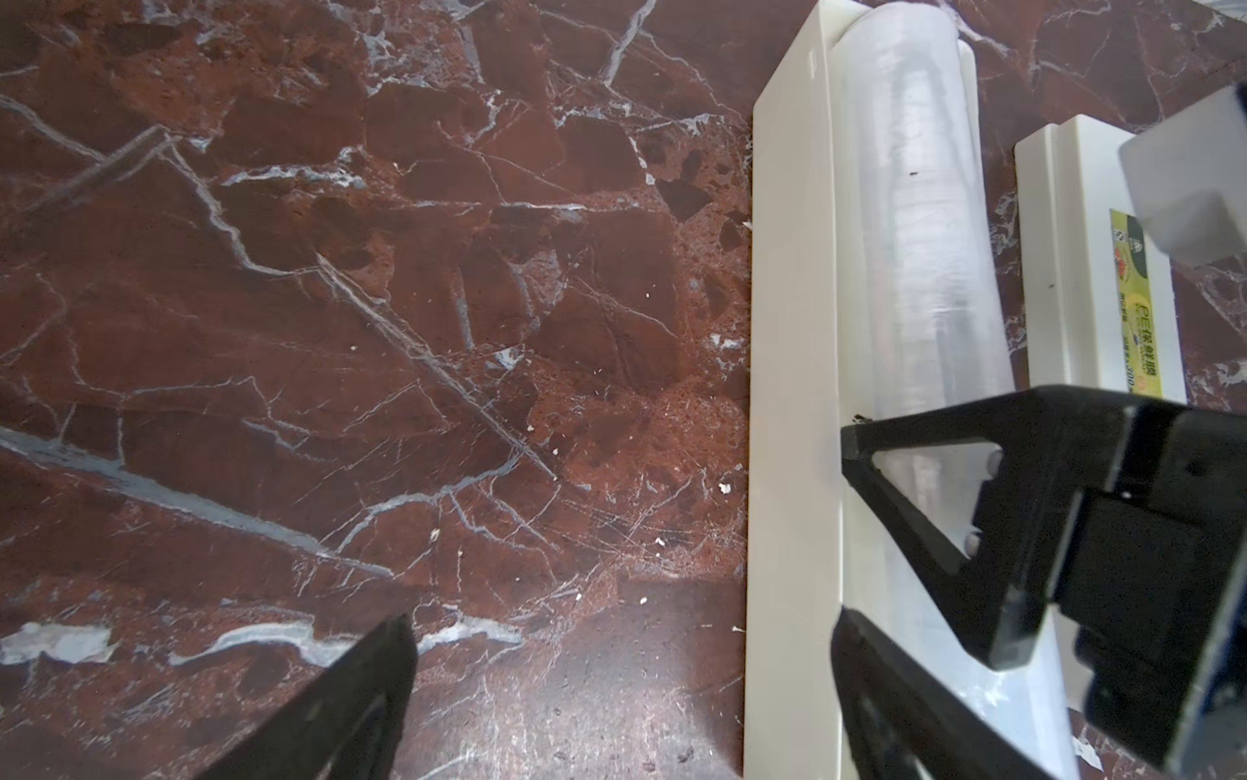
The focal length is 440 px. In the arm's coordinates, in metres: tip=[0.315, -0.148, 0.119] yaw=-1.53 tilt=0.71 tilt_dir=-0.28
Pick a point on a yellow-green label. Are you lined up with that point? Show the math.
Yellow-green label: pixel (1127, 231)
Where the gripper would land if lowered vertically: (558, 555)
Error right in the image ≈ 0.359 m
Error up in the image ≈ 0.179 m
Image right, in the arm's axes = (cos(yaw), sin(yaw)) = (cos(-1.53), sin(-1.53)) = (0.041, -0.999)
Image up, in the arm's axes = (-sin(yaw), cos(yaw)) = (0.999, 0.041)
Move = error right × image right + error up × image up = 0.359 × (0.041, -0.999) + 0.179 × (0.999, 0.041) = (0.194, -0.351) m
Goal = tip + move = (0.315, -0.148) + (0.194, -0.351) = (0.509, -0.499) m
Distance to move = √(0.194² + (-0.351)²) = 0.401 m
Lined up (within 0.02 m)? 0.401 ≥ 0.02, so no
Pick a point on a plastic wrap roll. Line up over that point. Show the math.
Plastic wrap roll: pixel (916, 269)
Where the gripper would land if lowered vertically: (558, 555)
Error right in the image ≈ 0.133 m
Error up in the image ≈ 0.111 m
Image right, in the arm's axes = (cos(yaw), sin(yaw)) = (cos(-1.53), sin(-1.53)) = (0.041, -0.999)
Image up, in the arm's axes = (-sin(yaw), cos(yaw)) = (0.999, 0.041)
Move = error right × image right + error up × image up = 0.133 × (0.041, -0.999) + 0.111 × (0.999, 0.041) = (0.116, -0.128) m
Goal = tip + move = (0.315, -0.148) + (0.116, -0.128) = (0.431, -0.276) m
Distance to move = √(0.116² + (-0.128)²) = 0.173 m
Lined up already (within 0.02 m)? 0.173 ≥ 0.02, so no
